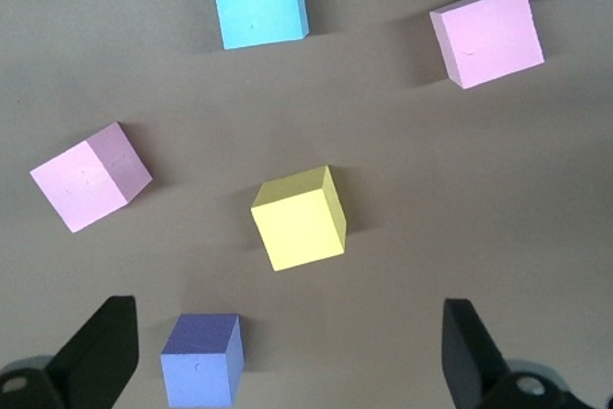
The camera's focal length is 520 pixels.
Hauling the purple cube at (x=201, y=360) over to the yellow block at (x=299, y=217), which side of the purple cube at (x=201, y=360) is the trailing side, right or left?
Answer: left
If a person described the yellow block at (x=299, y=217) as being to the left of the purple cube at (x=201, y=360) here, did they get it right?
Answer: no
